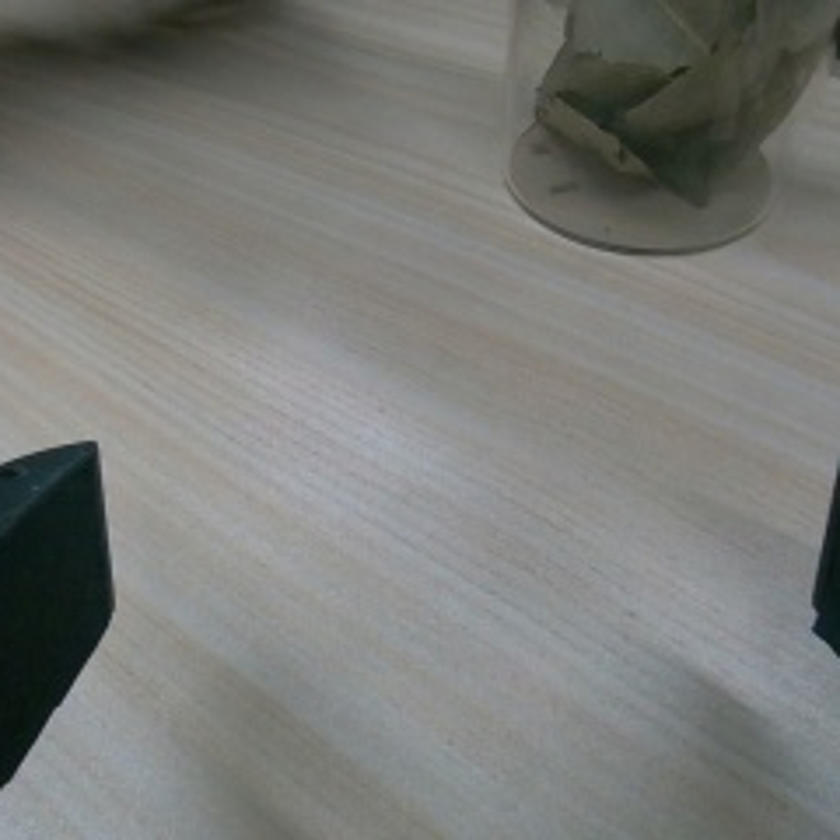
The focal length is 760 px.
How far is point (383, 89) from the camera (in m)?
0.213
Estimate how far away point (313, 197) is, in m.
0.185
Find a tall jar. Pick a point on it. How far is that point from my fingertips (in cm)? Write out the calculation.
Where the fingertips would meet: pixel (451, 463), depth ≈ 11.2 cm
Tall jar: pixel (656, 85), depth ≈ 14.3 cm
Ahead = object depth − fingertip depth = 14.3 − 11.2 = 3.1 cm
Right of the fingertips ≈ 4.1 cm
Down from the fingertips ≈ -7.0 cm
Straight-line distance = √(ahead² + right² + down²) = √(3.1² + 4.1² + (-7.0)²) = 8.7 cm
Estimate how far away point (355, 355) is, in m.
0.153
